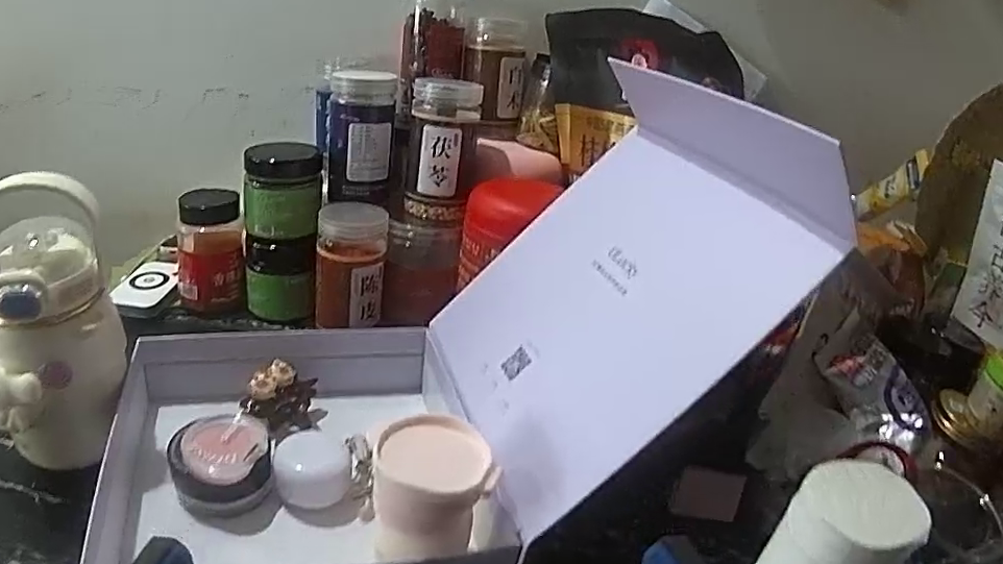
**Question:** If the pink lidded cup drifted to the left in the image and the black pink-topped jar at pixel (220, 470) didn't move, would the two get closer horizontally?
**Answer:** yes

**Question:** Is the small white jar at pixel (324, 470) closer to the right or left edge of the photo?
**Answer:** left

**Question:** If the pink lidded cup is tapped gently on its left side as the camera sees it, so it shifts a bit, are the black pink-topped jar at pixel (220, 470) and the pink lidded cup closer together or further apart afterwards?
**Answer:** further apart

